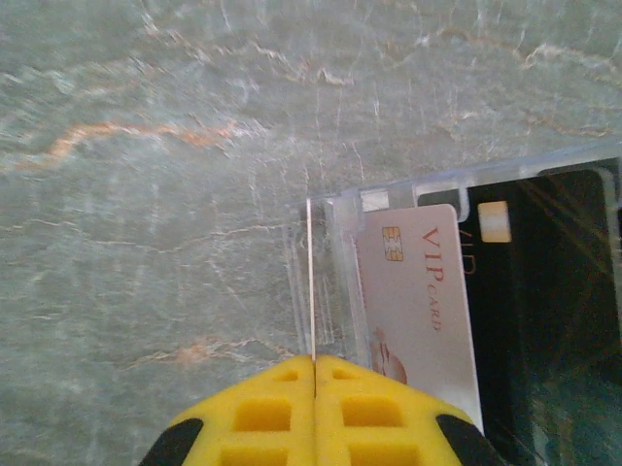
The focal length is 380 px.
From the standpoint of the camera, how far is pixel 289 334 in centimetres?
17.6

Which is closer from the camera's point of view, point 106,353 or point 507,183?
point 507,183

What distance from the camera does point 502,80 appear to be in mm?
168

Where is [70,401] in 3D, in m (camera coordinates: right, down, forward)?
(-0.117, 0.082, 0.180)

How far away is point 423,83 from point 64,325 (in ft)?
0.657

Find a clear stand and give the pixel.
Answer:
(338, 272)

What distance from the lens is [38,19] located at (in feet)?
0.559

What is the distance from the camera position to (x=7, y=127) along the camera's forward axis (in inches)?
6.83

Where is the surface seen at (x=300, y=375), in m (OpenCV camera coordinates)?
(-0.003, 0.031, 0.080)

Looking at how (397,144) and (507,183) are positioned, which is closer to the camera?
(507,183)

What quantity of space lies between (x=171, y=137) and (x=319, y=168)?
69 millimetres

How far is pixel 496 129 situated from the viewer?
16.9 centimetres

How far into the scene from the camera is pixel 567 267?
83mm

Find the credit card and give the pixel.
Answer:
[312, 282]

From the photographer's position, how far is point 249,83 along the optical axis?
17.0cm

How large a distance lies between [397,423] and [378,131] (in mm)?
129

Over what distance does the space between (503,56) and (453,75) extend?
0.024 meters

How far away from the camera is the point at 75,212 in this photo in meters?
0.175
